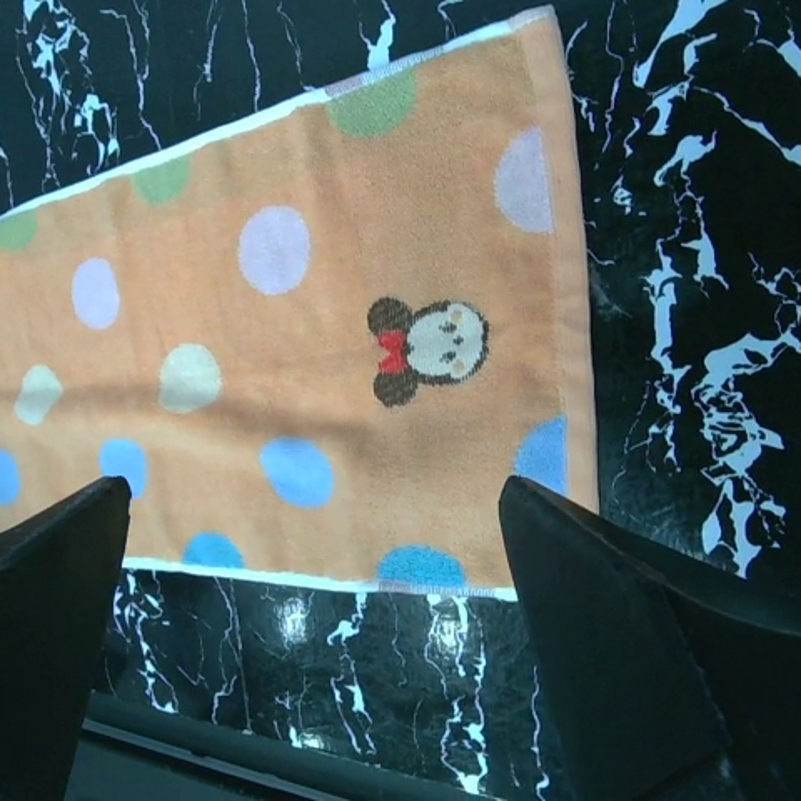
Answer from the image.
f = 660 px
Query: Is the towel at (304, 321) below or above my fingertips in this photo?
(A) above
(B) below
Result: (A)
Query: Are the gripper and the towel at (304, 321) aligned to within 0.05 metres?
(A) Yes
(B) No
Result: (B)
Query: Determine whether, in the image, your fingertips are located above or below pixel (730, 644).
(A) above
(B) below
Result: (A)
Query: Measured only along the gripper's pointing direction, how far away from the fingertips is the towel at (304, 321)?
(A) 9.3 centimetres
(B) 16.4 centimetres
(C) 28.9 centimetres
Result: (B)
